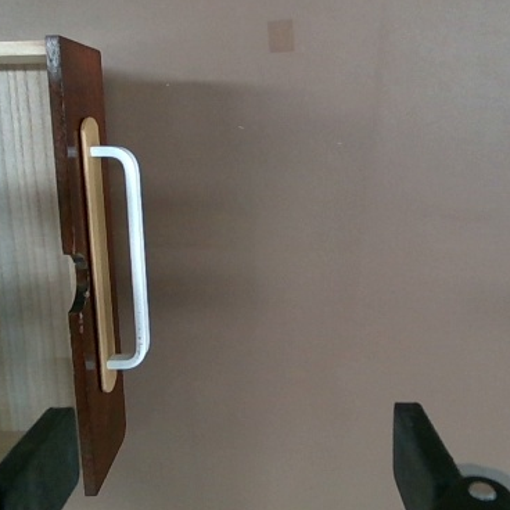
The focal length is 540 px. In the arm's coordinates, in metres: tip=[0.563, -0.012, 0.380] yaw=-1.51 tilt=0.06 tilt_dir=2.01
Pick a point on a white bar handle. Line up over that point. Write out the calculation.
White bar handle: pixel (137, 257)
Going straight down, the gripper lands at: (276, 197)
Error right in the picture ≈ -0.098 m
Error up in the picture ≈ -0.022 m
Picture right, in the arm's axes = (cos(yaw), sin(yaw)) = (cos(-1.51), sin(-1.51)) = (0.061, -0.998)
Picture up, in the arm's axes = (-sin(yaw), cos(yaw)) = (0.998, 0.061)
Move = error right × picture right + error up × picture up = -0.098 × (0.061, -0.998) + (-0.022) × (0.998, 0.061) = (-0.028, 0.096) m
New position = tip + move = (0.563, -0.012) + (-0.028, 0.096) = (0.535, 0.084) m
Distance to move = √((-0.028)² + 0.096²) = 0.100 m
Already lined up (within 0.02 m)? 0.100 ≥ 0.02, so no
